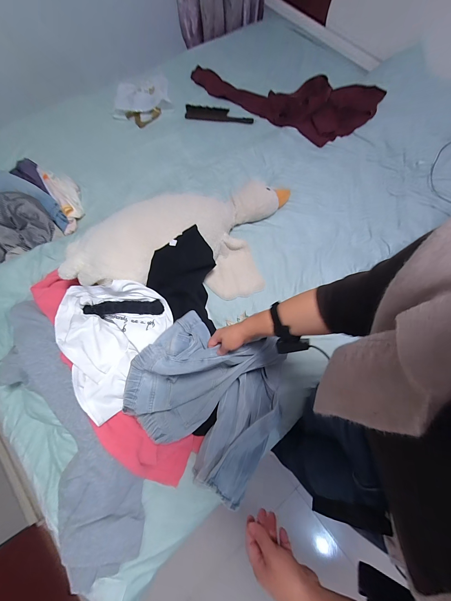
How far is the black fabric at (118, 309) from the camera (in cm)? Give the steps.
Edge pixels: (82, 311), (164, 306)
Real span ≈ 24.5 cm
Span in pixels = √((164 - 82)² + (311 - 306)²) = 82 px
Focal length ≈ 250 px
Depth = focal length × real span / span in pixels = 250 × 24.5 / 82 = 74.7 cm
